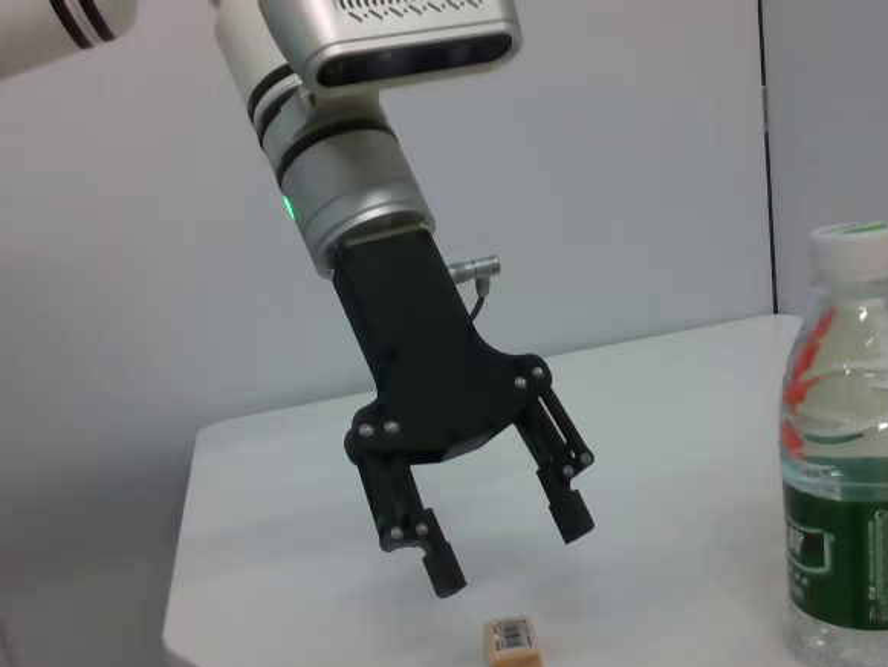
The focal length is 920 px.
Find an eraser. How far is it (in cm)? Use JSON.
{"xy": [515, 647], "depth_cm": 40.7}
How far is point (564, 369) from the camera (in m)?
0.879
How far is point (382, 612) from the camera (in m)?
0.478
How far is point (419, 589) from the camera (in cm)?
49.8
